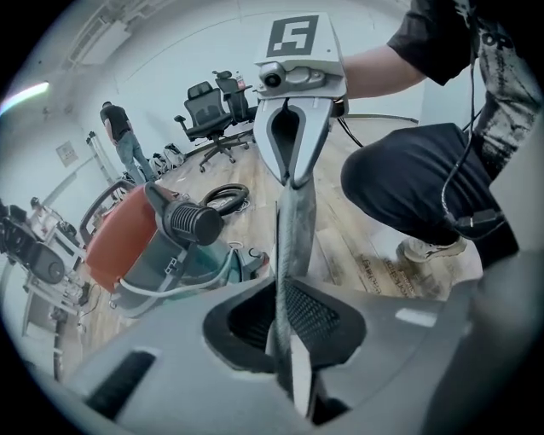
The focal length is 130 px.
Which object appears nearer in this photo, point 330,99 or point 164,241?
point 330,99

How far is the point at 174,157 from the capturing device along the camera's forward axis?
1.961 meters

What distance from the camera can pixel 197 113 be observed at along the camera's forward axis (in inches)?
52.31

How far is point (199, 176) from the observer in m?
1.363

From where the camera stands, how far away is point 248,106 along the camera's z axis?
180.2 cm

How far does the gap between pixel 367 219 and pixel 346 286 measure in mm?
329

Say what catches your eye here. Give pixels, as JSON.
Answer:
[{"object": "bag", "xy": [293, 238]}]

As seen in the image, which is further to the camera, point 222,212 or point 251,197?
point 251,197

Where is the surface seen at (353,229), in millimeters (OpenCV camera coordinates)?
(355, 52, 506)

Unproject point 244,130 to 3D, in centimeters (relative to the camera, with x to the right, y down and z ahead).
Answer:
(-53.6, -165.7, 214.1)

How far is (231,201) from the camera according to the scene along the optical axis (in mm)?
670

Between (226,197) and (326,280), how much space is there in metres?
0.768

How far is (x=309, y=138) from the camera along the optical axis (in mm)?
122

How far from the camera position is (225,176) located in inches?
45.20

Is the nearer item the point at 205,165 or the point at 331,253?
the point at 331,253

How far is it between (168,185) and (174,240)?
1.908m

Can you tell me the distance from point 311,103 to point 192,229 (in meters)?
0.202

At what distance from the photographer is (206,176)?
1296 mm
